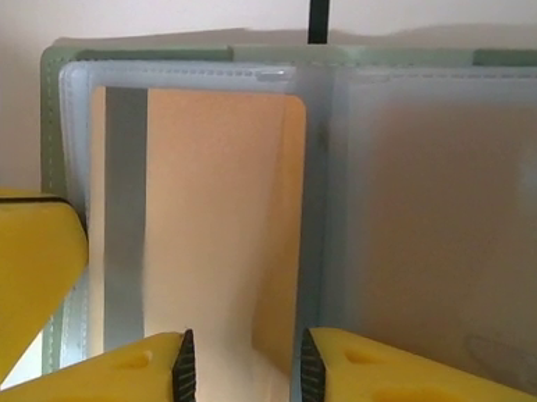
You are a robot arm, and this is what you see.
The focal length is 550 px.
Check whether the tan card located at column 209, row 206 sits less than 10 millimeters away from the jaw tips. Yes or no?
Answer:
No.
